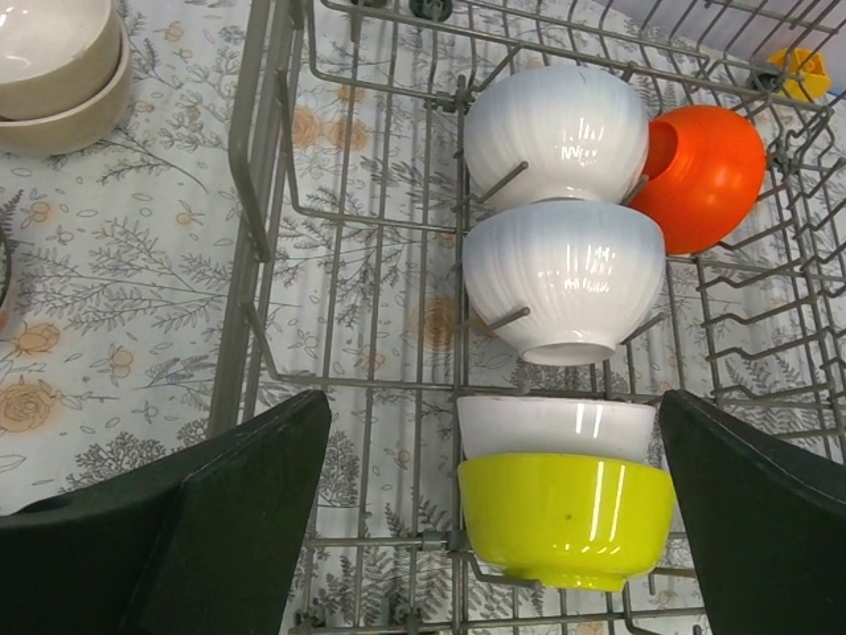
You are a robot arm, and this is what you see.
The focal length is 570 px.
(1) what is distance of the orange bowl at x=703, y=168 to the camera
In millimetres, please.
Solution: about 377 millimetres
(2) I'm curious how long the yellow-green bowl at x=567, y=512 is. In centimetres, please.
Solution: about 9.6 centimetres
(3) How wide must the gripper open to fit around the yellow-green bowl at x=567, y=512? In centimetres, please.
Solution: about 5.9 centimetres
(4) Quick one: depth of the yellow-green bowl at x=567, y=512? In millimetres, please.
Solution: about 247 millimetres
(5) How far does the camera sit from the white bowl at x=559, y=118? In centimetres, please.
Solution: about 31.6 centimetres
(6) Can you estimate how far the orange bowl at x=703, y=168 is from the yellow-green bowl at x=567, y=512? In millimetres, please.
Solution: about 249 millimetres
